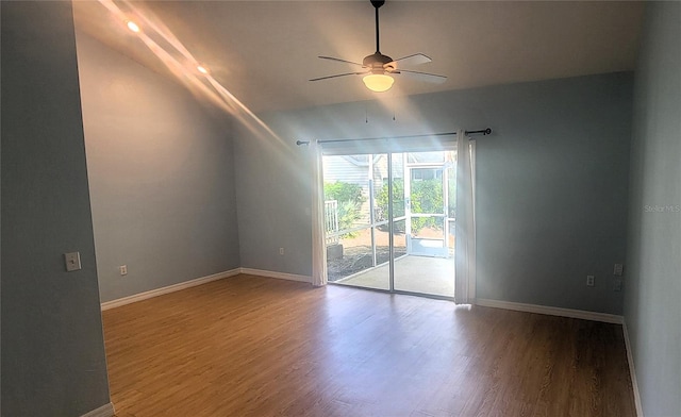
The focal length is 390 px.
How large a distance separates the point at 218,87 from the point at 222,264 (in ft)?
9.20

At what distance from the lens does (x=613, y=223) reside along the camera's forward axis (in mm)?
4000

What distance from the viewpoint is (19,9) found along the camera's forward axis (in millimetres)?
2193

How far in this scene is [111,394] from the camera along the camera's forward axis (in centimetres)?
295

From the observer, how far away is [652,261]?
2.21m

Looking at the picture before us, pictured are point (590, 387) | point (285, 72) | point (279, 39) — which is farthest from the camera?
point (285, 72)

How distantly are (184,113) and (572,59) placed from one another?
498cm

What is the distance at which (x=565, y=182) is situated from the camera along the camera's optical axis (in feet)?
13.7

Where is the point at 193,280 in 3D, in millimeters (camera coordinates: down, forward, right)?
(1101, 6000, -2259)

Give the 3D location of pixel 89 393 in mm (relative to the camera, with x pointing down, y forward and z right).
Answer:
(1211, 2566, -1643)

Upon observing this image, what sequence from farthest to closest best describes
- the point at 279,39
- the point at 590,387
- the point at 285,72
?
the point at 285,72, the point at 279,39, the point at 590,387

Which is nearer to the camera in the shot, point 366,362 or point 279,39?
point 366,362

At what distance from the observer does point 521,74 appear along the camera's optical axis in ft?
13.6

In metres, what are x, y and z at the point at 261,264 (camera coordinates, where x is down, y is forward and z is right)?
(0.93, 6.54, -1.33)

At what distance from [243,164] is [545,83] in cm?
450

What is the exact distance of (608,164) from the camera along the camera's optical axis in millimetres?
3969

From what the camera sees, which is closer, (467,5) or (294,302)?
(467,5)

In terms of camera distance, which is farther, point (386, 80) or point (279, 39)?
point (279, 39)

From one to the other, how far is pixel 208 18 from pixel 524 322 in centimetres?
445

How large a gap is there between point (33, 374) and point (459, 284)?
403 cm

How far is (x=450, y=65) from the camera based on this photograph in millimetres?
4078

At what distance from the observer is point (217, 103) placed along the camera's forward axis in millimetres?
6129

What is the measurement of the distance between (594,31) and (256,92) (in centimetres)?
392
